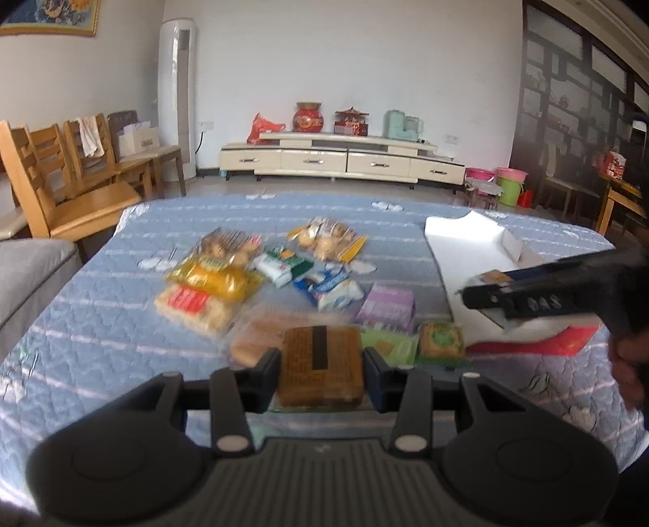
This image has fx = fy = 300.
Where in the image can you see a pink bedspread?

I don't see any pink bedspread in this image.

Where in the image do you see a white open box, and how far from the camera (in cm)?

<467, 239>, 52 cm

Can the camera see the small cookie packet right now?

yes

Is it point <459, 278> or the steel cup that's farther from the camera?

There isn't a steel cup in this view.

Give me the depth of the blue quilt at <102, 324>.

28 cm

